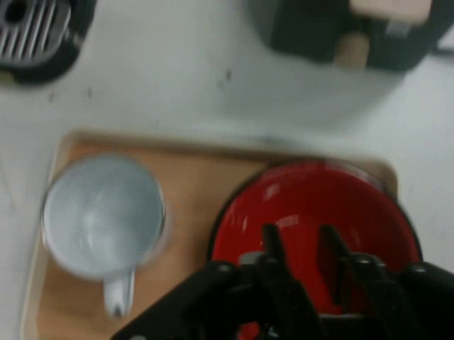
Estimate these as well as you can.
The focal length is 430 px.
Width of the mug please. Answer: My estimate is 0.083 m.
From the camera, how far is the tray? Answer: Roughly 0.392 m.
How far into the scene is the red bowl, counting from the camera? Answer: It's 0.359 m away.
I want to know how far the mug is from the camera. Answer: I'd estimate 0.342 m.
